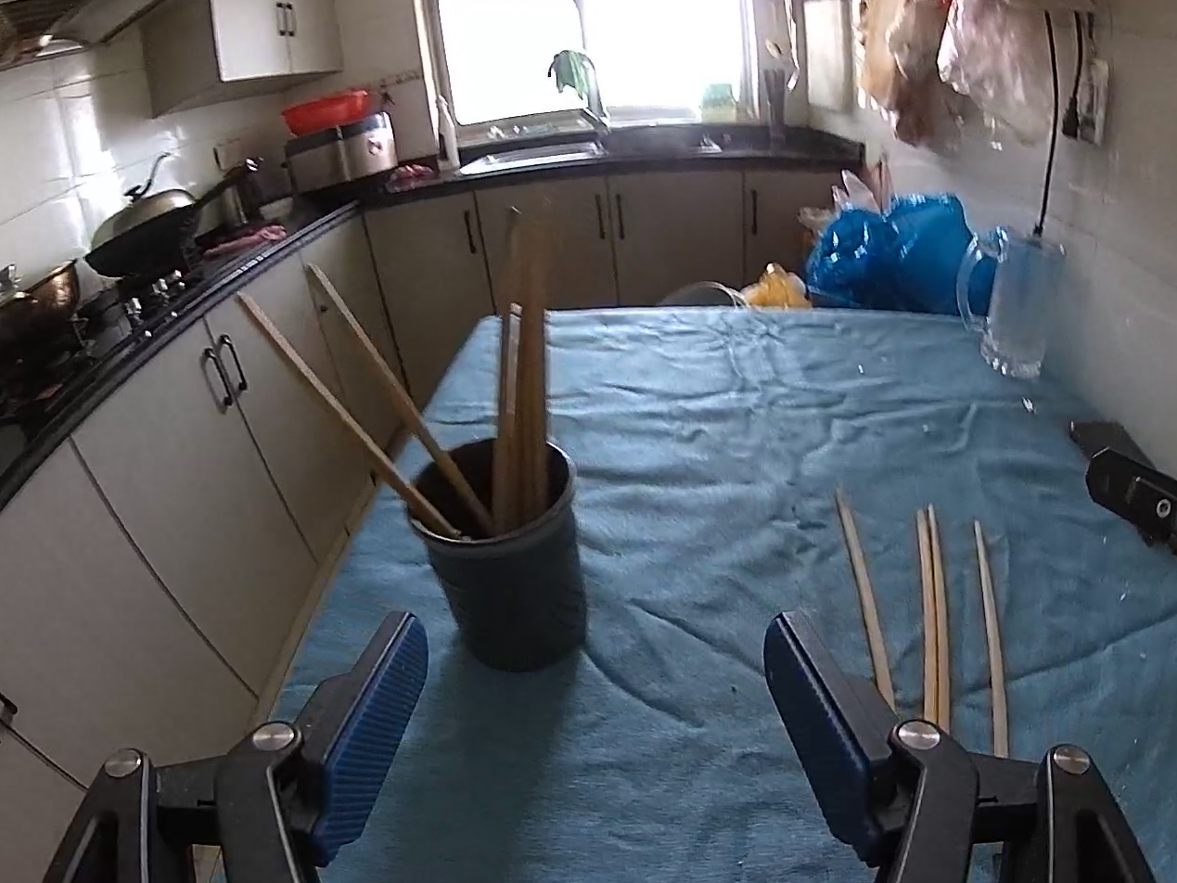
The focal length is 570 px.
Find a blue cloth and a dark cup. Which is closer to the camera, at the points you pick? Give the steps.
Blue cloth: pixel (594, 856), depth: about 20.7 cm
Dark cup: pixel (512, 588), depth: about 25.0 cm
Comparison: 20.7 < 25.0
Closer: blue cloth
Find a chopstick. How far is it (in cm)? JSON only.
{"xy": [389, 475], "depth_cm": 24.2}
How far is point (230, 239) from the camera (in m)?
1.234
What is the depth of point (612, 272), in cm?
154.0
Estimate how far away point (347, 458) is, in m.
1.447
